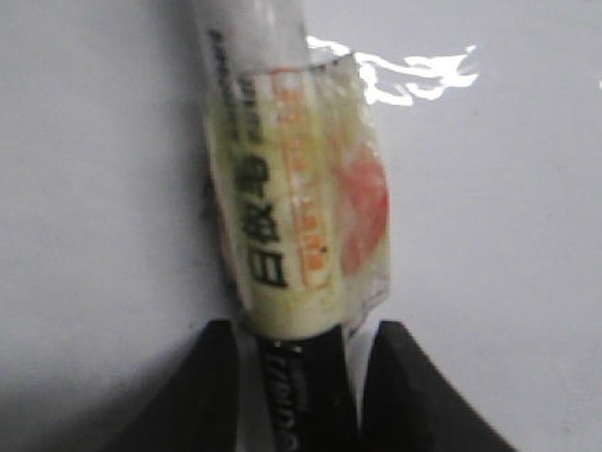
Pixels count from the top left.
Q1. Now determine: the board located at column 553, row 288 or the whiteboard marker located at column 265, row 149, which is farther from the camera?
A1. board

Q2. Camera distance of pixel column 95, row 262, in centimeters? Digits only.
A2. 12.3

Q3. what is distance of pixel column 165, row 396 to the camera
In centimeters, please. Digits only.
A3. 8.9

